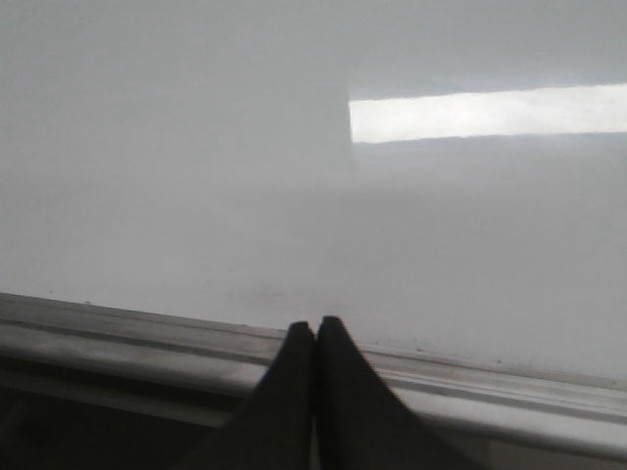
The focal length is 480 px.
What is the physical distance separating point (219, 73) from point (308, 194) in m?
0.062

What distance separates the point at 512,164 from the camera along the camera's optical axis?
16.8 centimetres

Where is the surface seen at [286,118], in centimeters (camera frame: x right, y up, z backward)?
(-1.2, 4.1, -18.4)

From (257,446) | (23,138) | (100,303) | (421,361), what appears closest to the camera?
(257,446)

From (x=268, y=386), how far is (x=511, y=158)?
0.126 metres

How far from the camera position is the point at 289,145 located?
182 millimetres

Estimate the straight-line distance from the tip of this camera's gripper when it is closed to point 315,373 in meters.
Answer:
0.023

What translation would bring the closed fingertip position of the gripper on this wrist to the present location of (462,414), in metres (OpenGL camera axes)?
(0.042, -0.024, -0.024)

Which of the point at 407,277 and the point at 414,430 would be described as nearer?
the point at 414,430

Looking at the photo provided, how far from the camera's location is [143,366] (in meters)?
0.170

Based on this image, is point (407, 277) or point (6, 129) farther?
point (6, 129)

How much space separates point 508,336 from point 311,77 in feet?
0.383

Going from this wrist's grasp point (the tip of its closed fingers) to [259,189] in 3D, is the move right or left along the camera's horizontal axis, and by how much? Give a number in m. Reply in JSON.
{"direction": "left", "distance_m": 0.023}

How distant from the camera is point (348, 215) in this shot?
0.568 feet

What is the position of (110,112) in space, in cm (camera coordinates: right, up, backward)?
(-8.4, 4.6, -19.7)

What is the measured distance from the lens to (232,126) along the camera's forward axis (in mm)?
187

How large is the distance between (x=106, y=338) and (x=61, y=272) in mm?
33

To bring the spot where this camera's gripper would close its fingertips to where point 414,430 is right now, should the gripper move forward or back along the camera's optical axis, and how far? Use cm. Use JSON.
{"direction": "back", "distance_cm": 4.7}

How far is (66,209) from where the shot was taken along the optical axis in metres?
0.193

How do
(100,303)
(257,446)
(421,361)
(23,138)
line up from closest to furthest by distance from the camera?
(257,446) < (421,361) < (100,303) < (23,138)

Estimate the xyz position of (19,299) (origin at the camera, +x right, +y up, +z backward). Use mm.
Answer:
(-116, -29, -188)

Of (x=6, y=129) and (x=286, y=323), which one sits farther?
(x=6, y=129)

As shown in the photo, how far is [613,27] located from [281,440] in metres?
0.182

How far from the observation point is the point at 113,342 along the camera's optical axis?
17.6 cm

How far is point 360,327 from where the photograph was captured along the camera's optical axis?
0.537 feet

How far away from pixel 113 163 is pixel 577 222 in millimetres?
172

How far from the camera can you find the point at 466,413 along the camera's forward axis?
0.141 m
